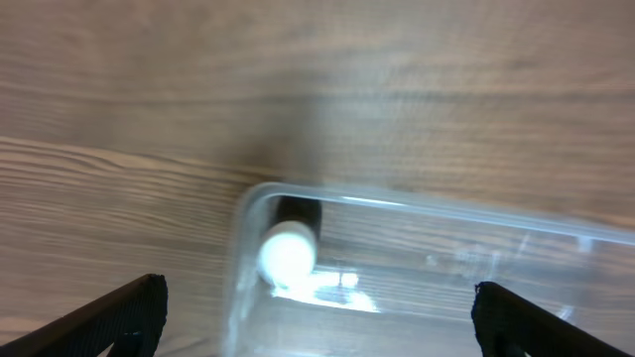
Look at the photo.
Fingertips to the container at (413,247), what's the distance? (Unit: cm) Roughly is fine. Something like 21cm.
Is the fingertip distance to the white cap shorter than 3cm? Answer yes or no. no
